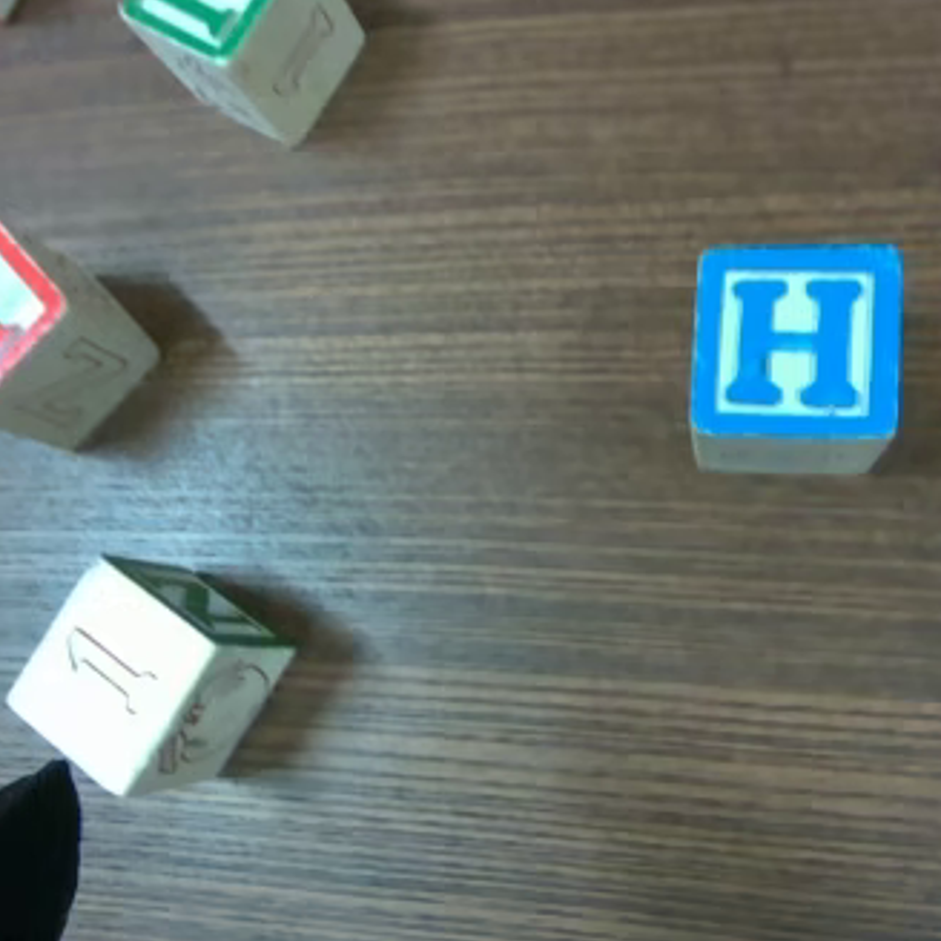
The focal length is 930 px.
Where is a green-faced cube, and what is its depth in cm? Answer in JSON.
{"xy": [253, 30], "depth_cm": 17.4}
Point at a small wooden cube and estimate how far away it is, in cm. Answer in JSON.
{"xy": [30, 351], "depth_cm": 17.1}
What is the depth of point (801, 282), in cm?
14.2
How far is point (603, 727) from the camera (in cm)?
16.6
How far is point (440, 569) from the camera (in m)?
0.178
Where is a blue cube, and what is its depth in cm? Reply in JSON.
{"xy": [796, 368], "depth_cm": 14.0}
